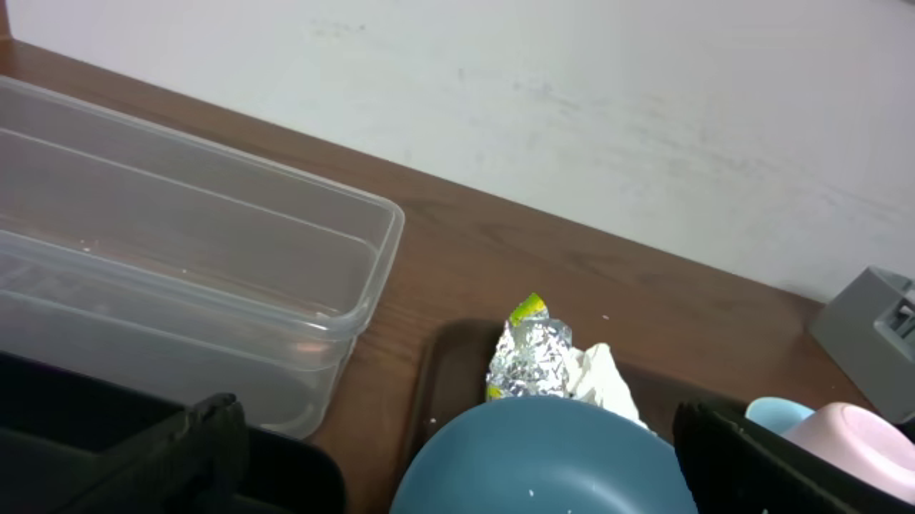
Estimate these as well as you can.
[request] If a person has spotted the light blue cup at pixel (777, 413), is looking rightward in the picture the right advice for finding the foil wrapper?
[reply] no
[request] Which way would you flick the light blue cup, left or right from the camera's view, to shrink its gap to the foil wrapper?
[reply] left
